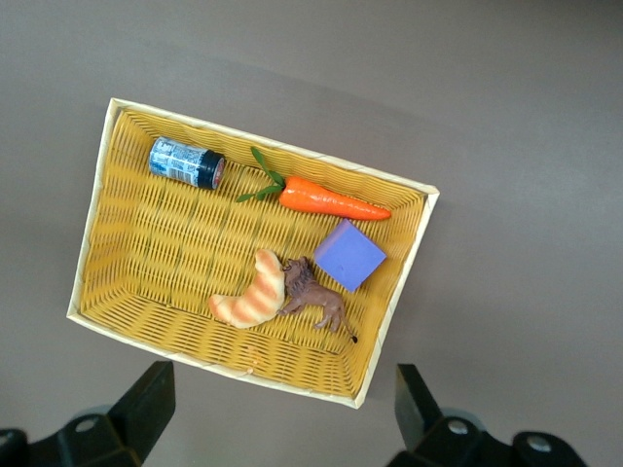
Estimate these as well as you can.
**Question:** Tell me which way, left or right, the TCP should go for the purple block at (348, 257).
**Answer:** right

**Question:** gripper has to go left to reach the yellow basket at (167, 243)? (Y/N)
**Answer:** Y

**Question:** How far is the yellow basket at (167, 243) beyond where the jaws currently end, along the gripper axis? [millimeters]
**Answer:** about 352 millimeters

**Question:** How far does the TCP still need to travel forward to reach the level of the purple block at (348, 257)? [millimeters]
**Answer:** about 283 millimeters

